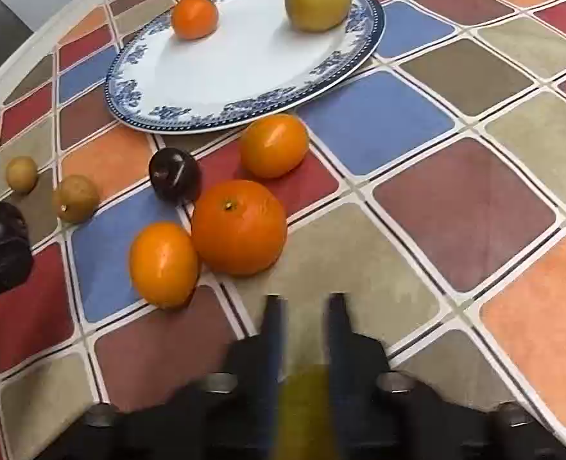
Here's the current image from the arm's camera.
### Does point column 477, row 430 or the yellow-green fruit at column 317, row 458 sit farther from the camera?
The yellow-green fruit at column 317, row 458.

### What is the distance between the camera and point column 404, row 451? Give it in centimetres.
6.3 cm.

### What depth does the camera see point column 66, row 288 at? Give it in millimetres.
193 mm.

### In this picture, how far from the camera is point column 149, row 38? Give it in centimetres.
30.5 cm.

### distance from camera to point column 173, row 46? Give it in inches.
11.7 in.

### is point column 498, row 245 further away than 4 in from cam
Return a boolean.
True

